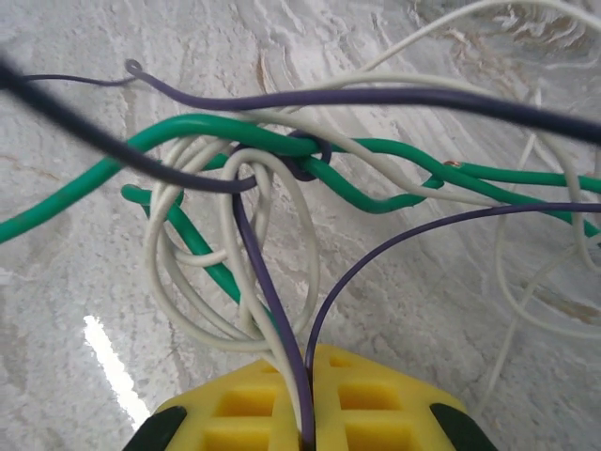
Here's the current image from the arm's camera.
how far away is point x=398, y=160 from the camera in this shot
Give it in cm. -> ~13.3 centimeters.
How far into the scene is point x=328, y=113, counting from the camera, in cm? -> ~14.4 centimeters.
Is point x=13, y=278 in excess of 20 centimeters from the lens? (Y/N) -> N.
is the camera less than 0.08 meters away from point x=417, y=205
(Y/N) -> N.
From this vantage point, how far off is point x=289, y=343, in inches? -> ~2.4 inches.
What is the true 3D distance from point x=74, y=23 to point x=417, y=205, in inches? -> ~7.1 inches.
